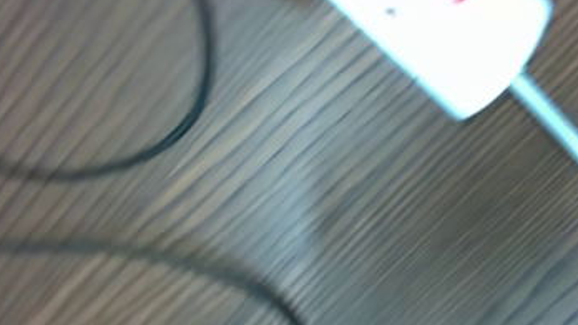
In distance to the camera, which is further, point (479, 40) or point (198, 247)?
point (198, 247)

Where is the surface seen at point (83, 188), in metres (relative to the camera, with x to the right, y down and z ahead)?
(-0.108, 0.014, 0.298)

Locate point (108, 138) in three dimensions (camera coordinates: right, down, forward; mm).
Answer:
(-93, -12, 295)

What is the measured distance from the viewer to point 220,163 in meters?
0.284

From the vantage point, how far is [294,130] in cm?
27.7

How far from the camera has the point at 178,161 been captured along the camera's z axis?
0.288 m

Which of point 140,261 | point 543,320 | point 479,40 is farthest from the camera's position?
point 140,261

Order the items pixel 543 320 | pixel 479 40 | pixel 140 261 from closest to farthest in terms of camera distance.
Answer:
pixel 479 40, pixel 543 320, pixel 140 261

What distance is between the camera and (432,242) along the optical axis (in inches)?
10.43

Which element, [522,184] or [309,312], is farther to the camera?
[309,312]

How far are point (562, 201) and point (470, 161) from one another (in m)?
0.049

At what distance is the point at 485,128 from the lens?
259 mm

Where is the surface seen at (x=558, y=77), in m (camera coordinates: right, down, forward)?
(0.130, -0.042, 0.252)

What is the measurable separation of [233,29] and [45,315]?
7.34 inches

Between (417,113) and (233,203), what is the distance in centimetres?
10.4

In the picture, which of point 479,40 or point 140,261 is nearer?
point 479,40

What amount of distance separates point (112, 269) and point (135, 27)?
0.128m

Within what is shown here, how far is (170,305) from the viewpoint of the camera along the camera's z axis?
29.1 centimetres

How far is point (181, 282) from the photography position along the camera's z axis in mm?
289

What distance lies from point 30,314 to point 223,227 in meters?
0.121

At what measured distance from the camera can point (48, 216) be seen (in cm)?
30.2

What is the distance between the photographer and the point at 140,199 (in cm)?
29.2

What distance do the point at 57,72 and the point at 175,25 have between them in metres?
0.068
